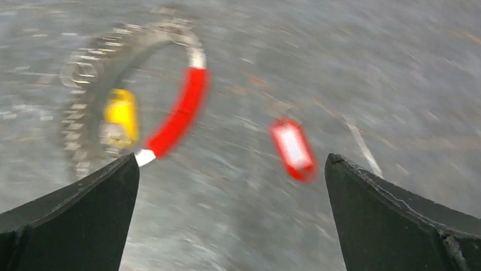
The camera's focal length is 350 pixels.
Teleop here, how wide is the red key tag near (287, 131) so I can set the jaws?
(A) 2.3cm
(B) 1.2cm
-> A
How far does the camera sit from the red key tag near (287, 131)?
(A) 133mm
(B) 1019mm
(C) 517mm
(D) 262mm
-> D
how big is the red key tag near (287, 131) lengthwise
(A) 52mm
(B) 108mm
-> A
